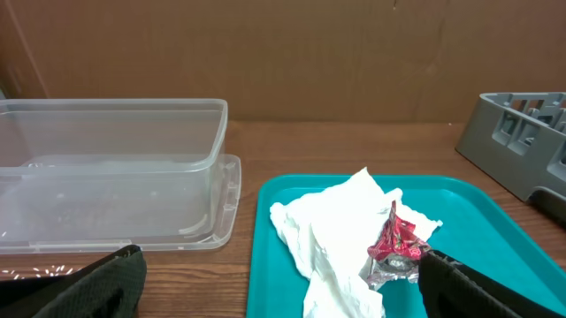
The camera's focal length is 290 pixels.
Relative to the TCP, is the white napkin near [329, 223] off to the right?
yep
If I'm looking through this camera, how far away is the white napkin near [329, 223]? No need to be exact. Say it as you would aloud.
three hundred thirteen millimetres
